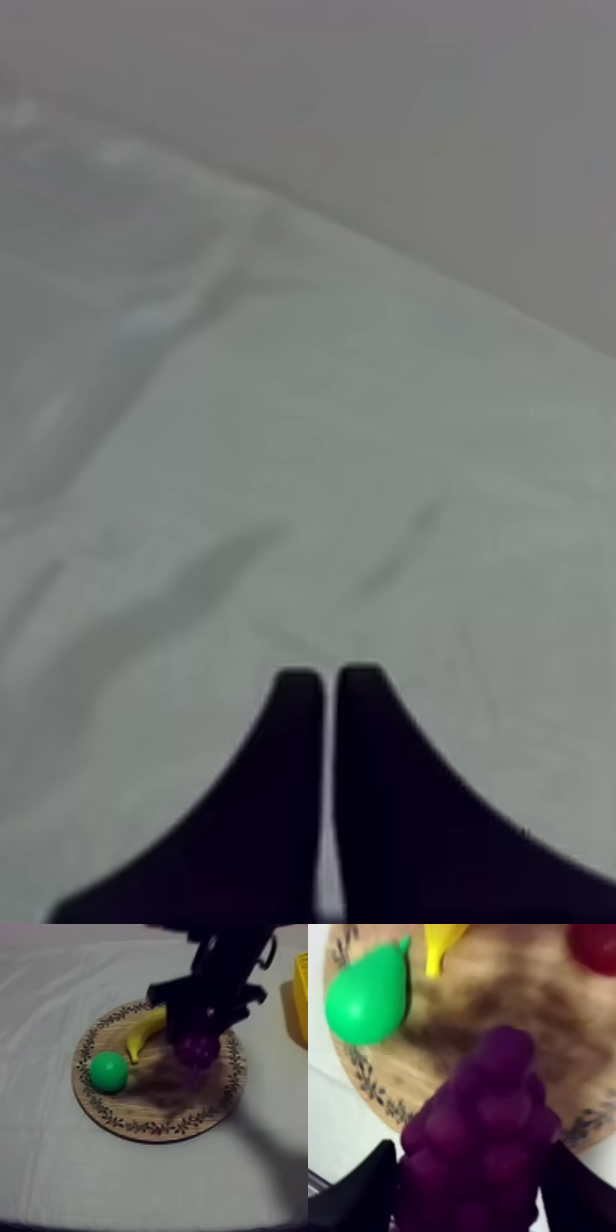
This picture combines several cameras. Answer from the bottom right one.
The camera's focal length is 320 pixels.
Relative to the camera, the pear at (368, 1002) sits at a depth of 0.22 m.
Relative to the camera, the spot at (597, 980) sits at a depth of 0.21 m.
Relative to the camera, the banana at (441, 940) sits at a depth of 0.22 m.
Relative to the camera, the small red fruit at (605, 945) sits at a depth of 0.17 m.
